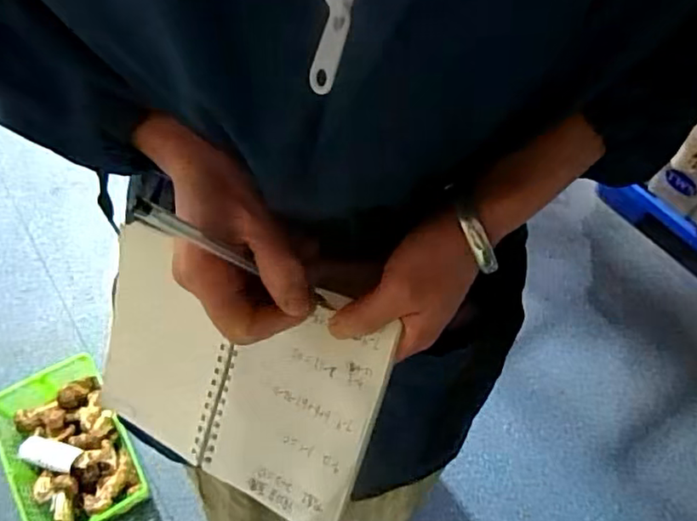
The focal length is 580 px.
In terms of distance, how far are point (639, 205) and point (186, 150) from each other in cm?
144.7

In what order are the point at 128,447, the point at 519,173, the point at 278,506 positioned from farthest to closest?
1. the point at 128,447
2. the point at 278,506
3. the point at 519,173

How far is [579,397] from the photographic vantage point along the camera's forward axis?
4.301 ft

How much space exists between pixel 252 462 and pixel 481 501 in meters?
0.949

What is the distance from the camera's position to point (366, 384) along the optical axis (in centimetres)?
34.6

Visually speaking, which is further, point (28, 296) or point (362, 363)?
point (28, 296)

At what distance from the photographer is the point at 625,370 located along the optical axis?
4.450 ft

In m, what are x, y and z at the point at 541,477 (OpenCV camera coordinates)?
(0.410, 0.460, 1.212)

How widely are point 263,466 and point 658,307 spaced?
1.379 metres

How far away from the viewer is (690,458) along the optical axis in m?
1.238

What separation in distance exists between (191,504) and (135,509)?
0.105 m

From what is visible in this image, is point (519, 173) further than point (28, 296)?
No

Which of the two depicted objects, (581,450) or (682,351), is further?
(682,351)

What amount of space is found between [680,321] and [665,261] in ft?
0.546

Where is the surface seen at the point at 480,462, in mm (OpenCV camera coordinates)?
(281, 432, 1220)

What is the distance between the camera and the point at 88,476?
3.694 feet

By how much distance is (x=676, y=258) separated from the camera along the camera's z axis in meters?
1.503

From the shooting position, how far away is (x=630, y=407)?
130.7 centimetres

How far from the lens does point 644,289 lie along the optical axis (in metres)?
1.484

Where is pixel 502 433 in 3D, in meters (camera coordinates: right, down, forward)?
(0.336, 0.377, 1.251)

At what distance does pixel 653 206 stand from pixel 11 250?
159.9cm

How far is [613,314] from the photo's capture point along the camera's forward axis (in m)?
1.447

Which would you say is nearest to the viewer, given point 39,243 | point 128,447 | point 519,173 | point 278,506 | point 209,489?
point 519,173
